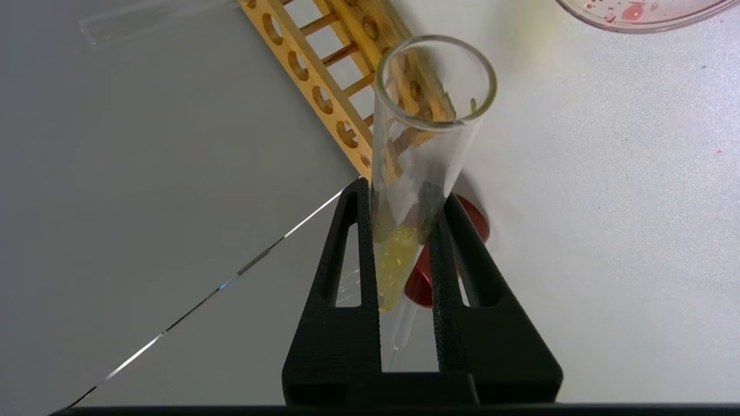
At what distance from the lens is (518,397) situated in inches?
2.60

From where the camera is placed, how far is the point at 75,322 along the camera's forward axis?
36.9cm

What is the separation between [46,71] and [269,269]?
306mm

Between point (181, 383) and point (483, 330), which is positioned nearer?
point (483, 330)

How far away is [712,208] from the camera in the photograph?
20.5 centimetres

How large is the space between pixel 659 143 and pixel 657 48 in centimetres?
5.3

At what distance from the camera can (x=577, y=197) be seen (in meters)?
0.267

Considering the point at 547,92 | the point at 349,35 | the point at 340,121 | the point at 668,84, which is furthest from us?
the point at 349,35

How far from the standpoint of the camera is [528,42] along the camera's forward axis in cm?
22.4

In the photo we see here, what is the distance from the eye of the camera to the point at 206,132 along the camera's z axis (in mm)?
431

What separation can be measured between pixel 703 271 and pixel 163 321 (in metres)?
0.469

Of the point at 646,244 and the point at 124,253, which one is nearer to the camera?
the point at 646,244

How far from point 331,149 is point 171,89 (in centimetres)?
19.8

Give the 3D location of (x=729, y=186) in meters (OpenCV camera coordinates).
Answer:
(0.189, -0.010, 0.193)

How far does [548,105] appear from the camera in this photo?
9.41 inches

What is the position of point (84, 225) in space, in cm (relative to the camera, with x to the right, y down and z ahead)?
(-28.8, 2.1, 37.8)

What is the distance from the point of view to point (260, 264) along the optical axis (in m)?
0.445

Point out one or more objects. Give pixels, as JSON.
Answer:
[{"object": "tube", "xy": [425, 156]}]
